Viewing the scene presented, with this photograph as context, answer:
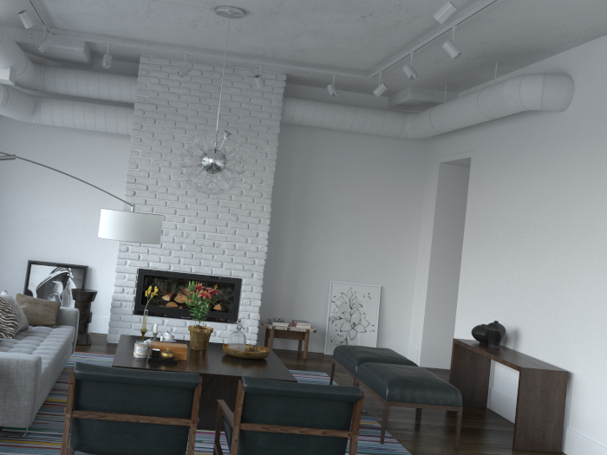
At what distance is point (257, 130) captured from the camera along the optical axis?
870cm

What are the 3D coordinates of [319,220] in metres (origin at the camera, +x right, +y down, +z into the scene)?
(0.19, -0.09, 9.45)

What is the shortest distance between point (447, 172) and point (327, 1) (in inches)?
157

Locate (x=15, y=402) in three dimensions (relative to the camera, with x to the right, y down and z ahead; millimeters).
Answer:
(-1693, 1029, 4484)

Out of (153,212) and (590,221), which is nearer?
(590,221)

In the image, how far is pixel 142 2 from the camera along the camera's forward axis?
631cm

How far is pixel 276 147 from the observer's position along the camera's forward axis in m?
8.74

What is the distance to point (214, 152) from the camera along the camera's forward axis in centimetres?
608

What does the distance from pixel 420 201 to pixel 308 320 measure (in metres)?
2.04

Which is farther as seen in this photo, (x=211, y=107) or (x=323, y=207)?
(x=323, y=207)

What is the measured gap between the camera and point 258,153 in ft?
28.5

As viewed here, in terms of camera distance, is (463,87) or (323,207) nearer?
(463,87)

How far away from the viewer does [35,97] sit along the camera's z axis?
8.36 meters

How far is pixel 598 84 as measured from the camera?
19.9 ft

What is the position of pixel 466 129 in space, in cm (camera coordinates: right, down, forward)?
(180, -108, 856)

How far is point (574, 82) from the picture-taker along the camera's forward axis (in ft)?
21.1

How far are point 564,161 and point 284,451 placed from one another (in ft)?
12.1

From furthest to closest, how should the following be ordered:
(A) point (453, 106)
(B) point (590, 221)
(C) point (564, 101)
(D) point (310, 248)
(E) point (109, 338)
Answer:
(D) point (310, 248), (E) point (109, 338), (A) point (453, 106), (C) point (564, 101), (B) point (590, 221)

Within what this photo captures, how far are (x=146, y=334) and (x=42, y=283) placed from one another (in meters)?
1.41

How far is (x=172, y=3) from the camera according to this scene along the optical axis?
625 cm

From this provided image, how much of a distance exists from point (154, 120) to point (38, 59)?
1.51m

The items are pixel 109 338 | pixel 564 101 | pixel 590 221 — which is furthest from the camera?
pixel 109 338

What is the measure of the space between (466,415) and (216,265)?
3178 millimetres
